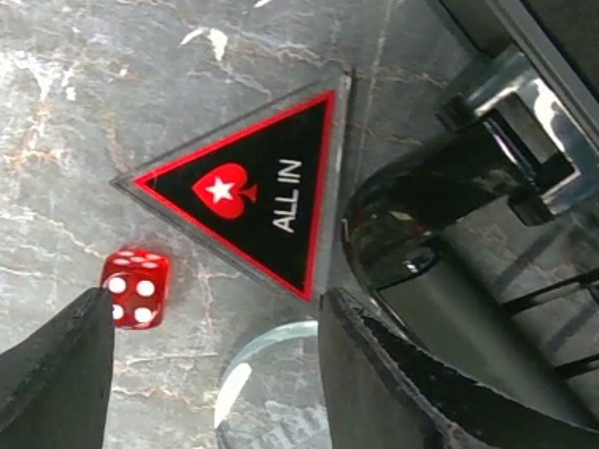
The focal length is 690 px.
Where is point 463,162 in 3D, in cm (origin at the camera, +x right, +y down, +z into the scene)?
(3.5, -1.3, 15.3)

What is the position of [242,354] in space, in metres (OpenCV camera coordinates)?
(-0.017, 0.038, 0.201)

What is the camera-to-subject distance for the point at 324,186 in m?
0.185

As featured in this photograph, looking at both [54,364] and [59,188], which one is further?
[59,188]

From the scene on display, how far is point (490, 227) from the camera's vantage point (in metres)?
0.197

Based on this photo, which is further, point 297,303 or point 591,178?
point 297,303

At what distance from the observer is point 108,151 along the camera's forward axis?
7.33 inches

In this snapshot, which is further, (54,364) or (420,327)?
(420,327)

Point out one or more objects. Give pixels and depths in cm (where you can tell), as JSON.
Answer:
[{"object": "clear disc", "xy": [275, 419]}, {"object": "marker", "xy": [251, 189], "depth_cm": 18.4}, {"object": "die", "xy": [135, 289], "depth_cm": 18.9}]

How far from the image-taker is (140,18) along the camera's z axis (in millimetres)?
178

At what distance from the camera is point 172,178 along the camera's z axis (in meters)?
0.182

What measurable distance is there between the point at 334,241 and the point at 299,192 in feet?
0.058

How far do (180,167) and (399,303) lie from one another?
2.67 inches

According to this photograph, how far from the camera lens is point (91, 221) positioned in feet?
0.625

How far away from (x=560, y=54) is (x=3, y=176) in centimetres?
14.3

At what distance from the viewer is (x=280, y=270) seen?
19.1cm

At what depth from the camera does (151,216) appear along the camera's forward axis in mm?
191

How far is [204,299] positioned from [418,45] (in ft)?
0.300
